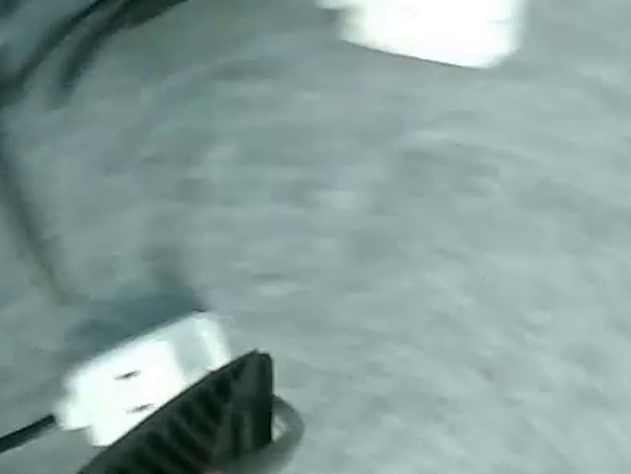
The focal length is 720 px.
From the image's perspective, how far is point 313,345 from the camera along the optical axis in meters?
0.257

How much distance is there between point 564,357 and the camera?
0.832 ft

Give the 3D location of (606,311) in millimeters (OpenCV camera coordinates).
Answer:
(102, 26, 251)

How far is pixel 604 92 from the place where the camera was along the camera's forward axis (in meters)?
0.245

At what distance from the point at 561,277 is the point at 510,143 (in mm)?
50

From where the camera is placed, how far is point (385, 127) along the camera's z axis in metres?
0.247

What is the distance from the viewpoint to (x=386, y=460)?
10.28 inches

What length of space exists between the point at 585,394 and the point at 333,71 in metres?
0.145

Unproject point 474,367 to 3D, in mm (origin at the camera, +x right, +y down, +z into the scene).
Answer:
(57, 47, 256)

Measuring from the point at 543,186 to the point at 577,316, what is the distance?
47 mm

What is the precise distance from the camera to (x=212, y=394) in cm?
11.2

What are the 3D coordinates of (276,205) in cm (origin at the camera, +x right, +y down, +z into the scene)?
(-1.4, -1.1, 25.2)

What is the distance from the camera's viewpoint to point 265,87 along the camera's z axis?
248 millimetres

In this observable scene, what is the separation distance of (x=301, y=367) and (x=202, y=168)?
7.9 cm

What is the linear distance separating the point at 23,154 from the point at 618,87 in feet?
0.676

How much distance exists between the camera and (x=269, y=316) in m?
0.257

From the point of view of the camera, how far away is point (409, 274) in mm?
252
